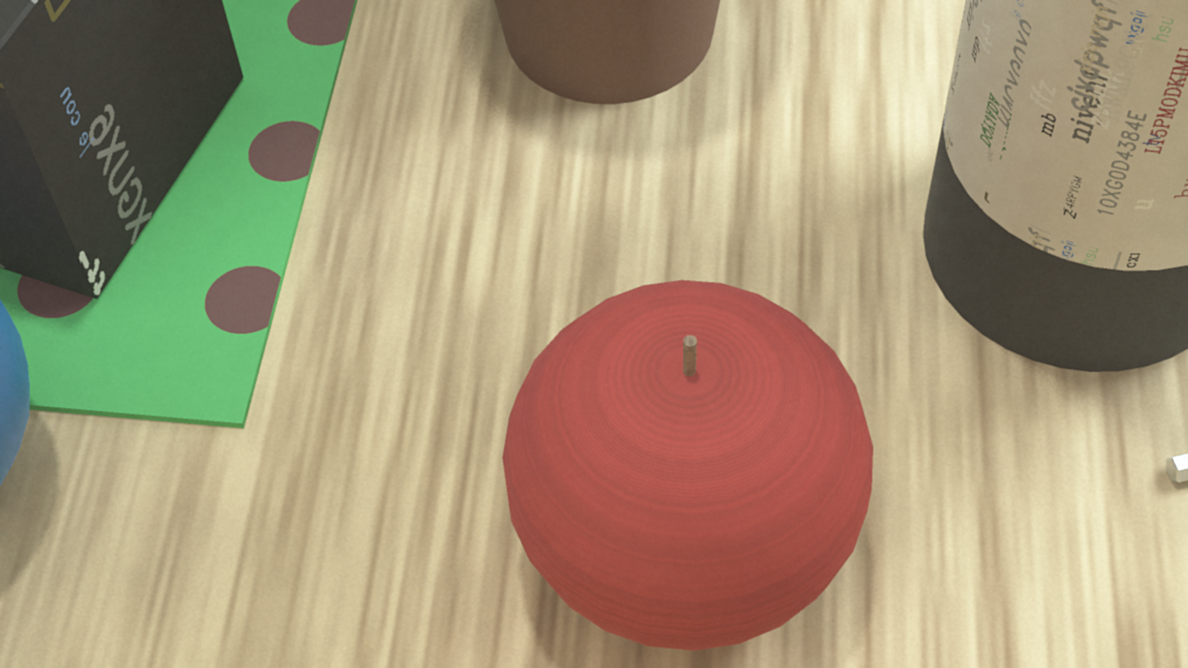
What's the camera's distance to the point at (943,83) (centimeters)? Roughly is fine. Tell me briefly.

The camera depth at the point at (943,83) is 47 cm.

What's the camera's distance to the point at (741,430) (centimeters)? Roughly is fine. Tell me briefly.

The camera depth at the point at (741,430) is 34 cm.

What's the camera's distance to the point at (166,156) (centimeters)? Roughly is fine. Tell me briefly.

The camera depth at the point at (166,156) is 45 cm.

